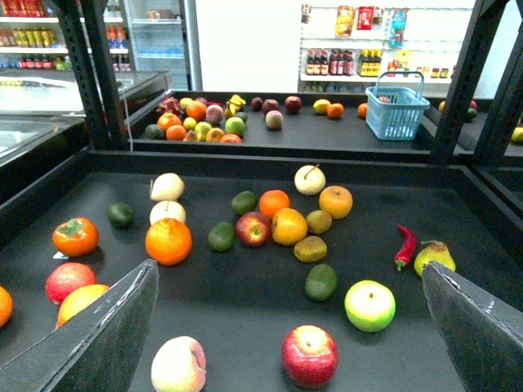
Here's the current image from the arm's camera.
- For a straight-on approach to the red apple located at (310, 355), what lateral and vertical repositioning does the gripper need first? Reply in plain English.
- 5.9 cm right and 34.2 cm down, roughly.
- remaining gripper advance to the red apple located at (310, 355)? Reply in plain English.
- 20.5 cm from the fingertips.
